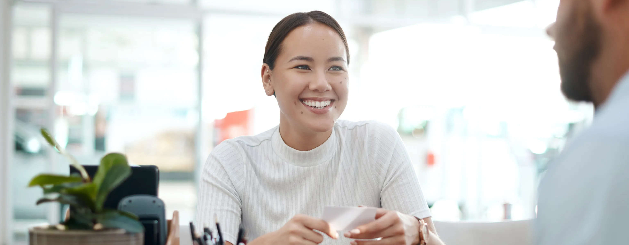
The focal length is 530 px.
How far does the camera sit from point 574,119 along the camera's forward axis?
7.12 m

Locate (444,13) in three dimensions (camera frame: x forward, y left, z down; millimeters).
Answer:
(6351, -1538, -1297)

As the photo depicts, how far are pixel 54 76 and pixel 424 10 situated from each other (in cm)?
404

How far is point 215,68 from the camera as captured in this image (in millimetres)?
5716

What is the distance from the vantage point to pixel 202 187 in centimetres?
144

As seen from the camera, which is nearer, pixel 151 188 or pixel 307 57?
pixel 151 188

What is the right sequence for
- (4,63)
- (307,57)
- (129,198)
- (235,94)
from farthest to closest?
(235,94) > (4,63) > (307,57) > (129,198)

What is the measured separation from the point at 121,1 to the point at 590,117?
577 centimetres

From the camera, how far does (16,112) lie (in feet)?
15.8

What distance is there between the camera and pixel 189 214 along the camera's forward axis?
529 centimetres

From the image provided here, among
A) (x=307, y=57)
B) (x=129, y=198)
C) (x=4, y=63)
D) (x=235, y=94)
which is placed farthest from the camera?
(x=235, y=94)

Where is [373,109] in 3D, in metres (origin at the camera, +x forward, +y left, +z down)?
(6.12, -0.68, -0.15)

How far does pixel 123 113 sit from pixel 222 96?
112 centimetres

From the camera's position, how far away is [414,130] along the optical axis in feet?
20.8

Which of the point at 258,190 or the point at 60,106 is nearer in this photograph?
the point at 258,190

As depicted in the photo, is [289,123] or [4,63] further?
[4,63]

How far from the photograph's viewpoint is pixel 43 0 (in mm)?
4747

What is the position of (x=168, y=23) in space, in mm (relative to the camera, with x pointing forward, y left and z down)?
(5072, 1401, -947)

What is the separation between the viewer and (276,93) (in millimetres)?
1506

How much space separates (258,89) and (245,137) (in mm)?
4564

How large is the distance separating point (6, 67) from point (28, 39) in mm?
318

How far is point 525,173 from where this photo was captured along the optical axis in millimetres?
6695

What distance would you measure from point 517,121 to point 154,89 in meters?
4.37
